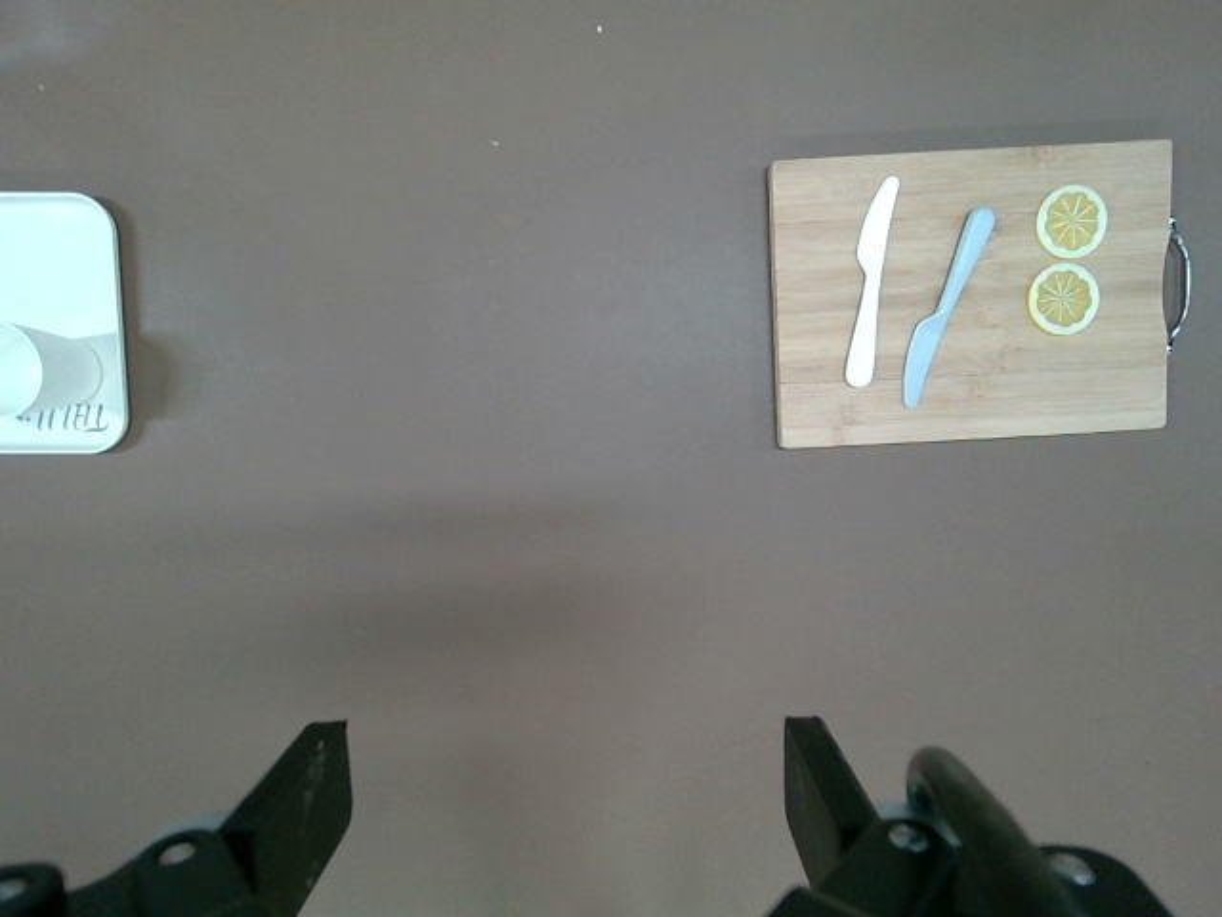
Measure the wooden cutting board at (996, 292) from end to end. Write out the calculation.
Physical size ≈ 33.2 cm
Endpoints: (773, 304), (1160, 284)
Size in the image = √((1160 - 773)² + (304 - 284)²) = 388 px
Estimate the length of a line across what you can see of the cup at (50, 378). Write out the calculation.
Physical size ≈ 5.9 cm
Endpoints: (50, 333), (50, 407)
Size in the image = 407 - 333 = 74 px
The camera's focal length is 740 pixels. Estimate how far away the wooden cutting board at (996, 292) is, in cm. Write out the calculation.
Distance from the camera = focal length × physical size / size in the image = 740 × 33.2 / 388 = 63.3 cm
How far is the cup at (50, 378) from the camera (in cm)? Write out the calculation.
Distance from the camera = focal length × physical size / size in the image = 740 × 5.9 / 74 = 59.0 cm
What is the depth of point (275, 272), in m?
0.63
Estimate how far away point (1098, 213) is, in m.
0.62
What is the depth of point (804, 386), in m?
0.63
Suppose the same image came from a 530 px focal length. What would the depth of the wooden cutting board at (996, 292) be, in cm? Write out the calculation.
Distance from the camera = focal length × physical size / size in the image = 530 × 33.2 / 388 = 45.4 cm
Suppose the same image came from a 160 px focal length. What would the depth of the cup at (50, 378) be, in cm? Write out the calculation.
Distance from the camera = focal length × physical size / size in the image = 160 × 5.9 / 74 = 12.8 cm
